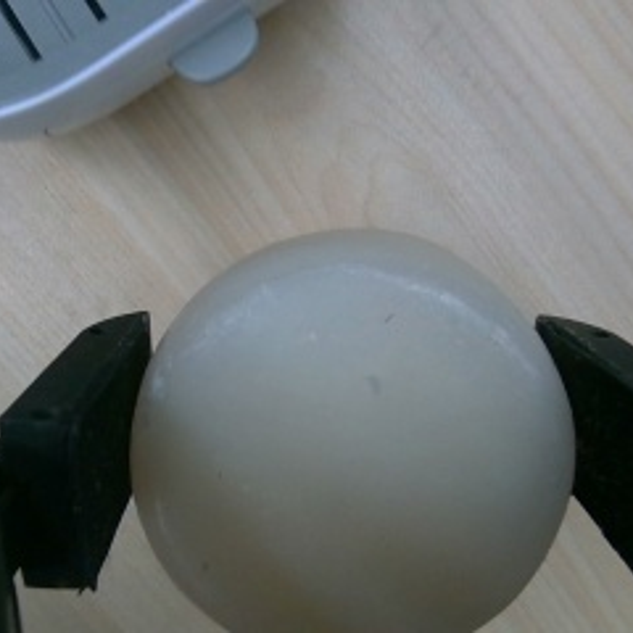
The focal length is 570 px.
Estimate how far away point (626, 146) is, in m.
0.168
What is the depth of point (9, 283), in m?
0.164
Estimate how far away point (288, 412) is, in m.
0.078
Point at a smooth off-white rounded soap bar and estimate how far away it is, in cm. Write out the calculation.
Location: (354, 428)
Edges: (133, 431), (571, 431)
Size in pixels = 571 - 133 = 438 px
Actual size ≈ 6.3 cm
Distance = focal length × actual size / size in pixels = 570 × 6.3 / 438 = 8.2 cm
